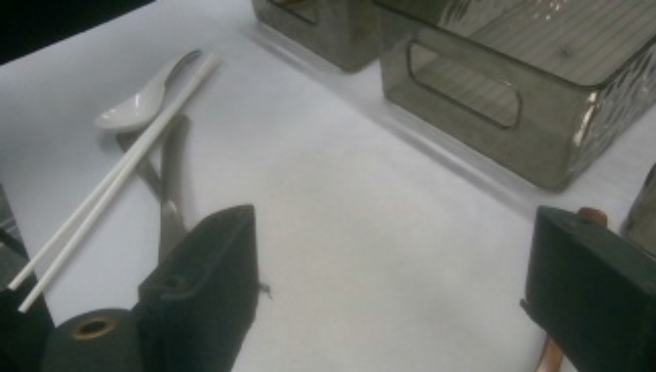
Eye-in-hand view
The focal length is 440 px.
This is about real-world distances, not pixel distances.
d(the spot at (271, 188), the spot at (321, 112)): 7.8 centimeters
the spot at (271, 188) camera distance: 29.6 centimeters
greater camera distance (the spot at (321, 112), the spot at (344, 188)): the spot at (321, 112)
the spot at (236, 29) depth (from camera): 44.6 centimeters
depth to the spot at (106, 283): 26.7 centimeters
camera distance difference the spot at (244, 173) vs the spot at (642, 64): 9.0 centimeters
